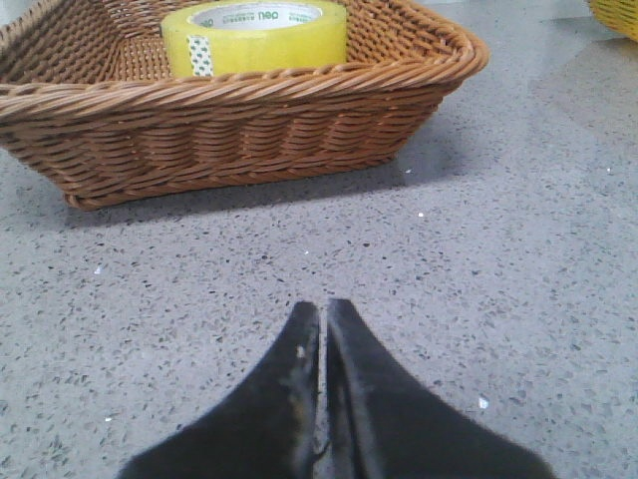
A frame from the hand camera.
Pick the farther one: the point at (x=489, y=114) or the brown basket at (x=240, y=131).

the point at (x=489, y=114)

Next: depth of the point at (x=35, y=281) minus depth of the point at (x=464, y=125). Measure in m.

-0.119 m

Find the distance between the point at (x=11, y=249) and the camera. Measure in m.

0.216 m

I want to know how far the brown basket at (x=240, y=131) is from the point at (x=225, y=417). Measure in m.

0.168 m

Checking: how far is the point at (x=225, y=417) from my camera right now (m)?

0.065 m

